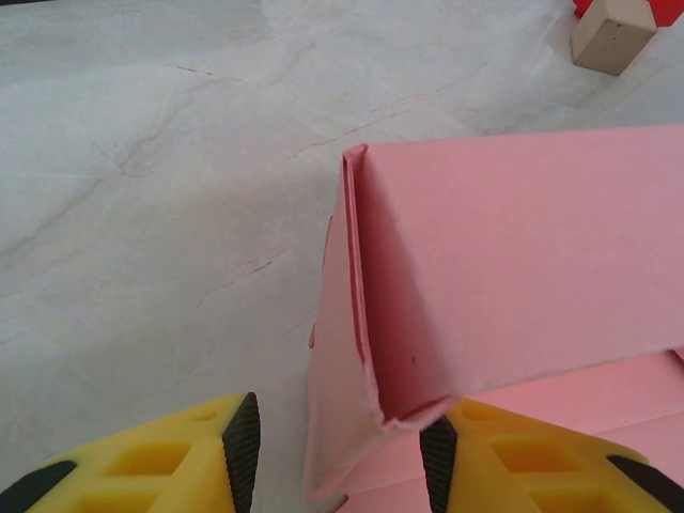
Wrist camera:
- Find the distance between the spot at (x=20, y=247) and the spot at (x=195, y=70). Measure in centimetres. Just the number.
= 11.4
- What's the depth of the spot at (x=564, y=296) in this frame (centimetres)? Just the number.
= 5.7
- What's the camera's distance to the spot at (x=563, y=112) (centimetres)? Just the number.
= 23.1
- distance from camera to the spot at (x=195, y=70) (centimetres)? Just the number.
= 20.6
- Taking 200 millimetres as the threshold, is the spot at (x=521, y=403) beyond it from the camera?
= No.
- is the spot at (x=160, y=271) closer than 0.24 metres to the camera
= Yes.
